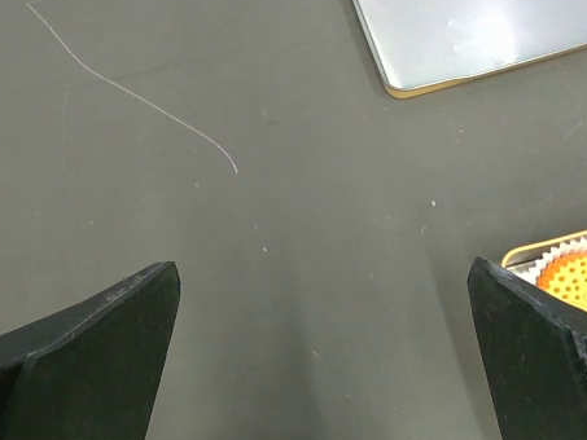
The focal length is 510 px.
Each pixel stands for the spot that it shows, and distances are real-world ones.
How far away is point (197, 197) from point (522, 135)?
210 millimetres

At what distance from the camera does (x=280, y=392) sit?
11.15 inches

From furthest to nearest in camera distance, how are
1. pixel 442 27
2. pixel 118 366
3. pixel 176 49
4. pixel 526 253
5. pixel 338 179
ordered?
pixel 176 49 → pixel 442 27 → pixel 338 179 → pixel 526 253 → pixel 118 366

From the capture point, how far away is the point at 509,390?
0.377 feet

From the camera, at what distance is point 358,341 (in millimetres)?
285

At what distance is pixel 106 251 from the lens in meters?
0.33

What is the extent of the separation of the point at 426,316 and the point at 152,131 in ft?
0.72

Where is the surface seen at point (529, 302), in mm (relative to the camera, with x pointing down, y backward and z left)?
(18, -105, -50)

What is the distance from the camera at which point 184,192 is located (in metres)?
0.33

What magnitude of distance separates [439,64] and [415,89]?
0.03 meters

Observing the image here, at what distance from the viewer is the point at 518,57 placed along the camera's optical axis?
324 mm

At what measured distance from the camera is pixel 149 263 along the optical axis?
32.2 centimetres

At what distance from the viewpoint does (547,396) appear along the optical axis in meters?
0.10

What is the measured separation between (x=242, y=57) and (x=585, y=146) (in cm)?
23.4

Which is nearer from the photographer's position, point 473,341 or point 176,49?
point 473,341

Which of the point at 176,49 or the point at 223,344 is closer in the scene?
the point at 223,344

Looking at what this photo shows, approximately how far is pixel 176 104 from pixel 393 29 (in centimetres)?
16.0

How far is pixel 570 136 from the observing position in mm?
301

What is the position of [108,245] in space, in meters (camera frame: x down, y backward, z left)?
(0.016, -0.331, 0.119)

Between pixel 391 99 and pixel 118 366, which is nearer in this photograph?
pixel 118 366

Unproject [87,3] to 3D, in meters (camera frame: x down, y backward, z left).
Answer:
(-0.172, -0.404, 0.164)

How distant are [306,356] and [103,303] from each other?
192 mm

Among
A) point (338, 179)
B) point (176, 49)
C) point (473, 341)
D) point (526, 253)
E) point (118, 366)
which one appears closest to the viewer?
point (118, 366)
